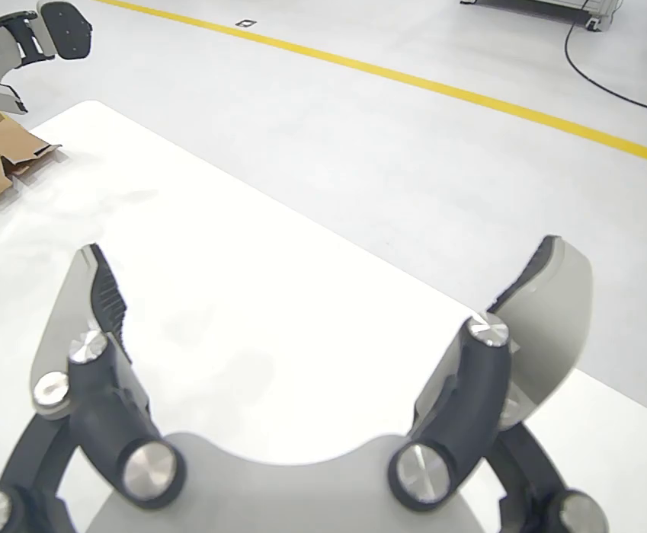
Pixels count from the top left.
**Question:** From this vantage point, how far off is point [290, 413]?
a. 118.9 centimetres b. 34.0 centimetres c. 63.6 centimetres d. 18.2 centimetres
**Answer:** b.

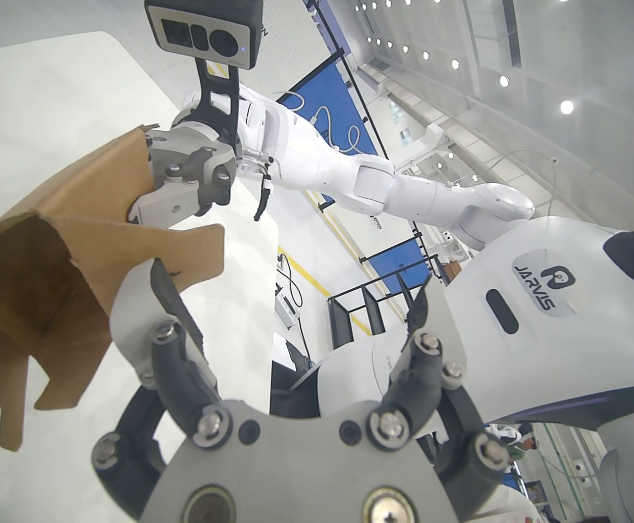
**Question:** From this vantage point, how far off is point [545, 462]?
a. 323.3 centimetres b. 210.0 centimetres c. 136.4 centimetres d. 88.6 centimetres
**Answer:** a.

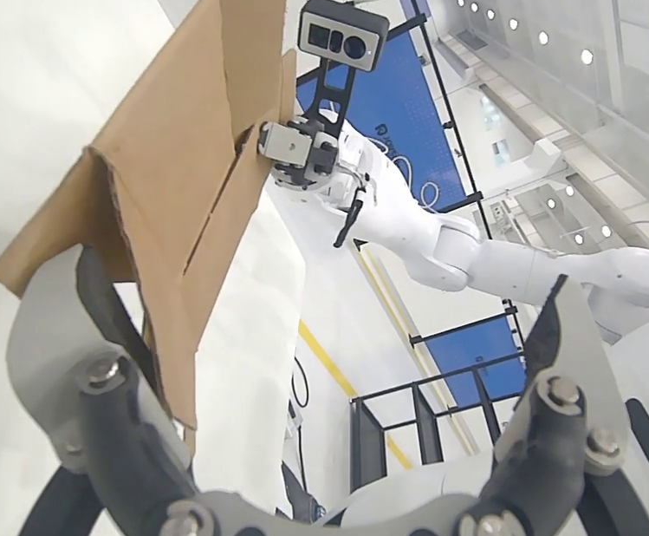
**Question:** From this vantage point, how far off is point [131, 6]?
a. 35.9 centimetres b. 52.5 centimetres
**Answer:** b.

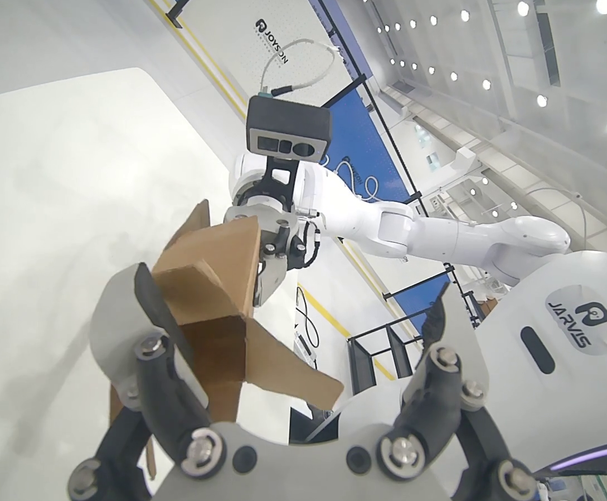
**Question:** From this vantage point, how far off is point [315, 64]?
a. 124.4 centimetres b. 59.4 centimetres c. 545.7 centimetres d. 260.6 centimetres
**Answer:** d.

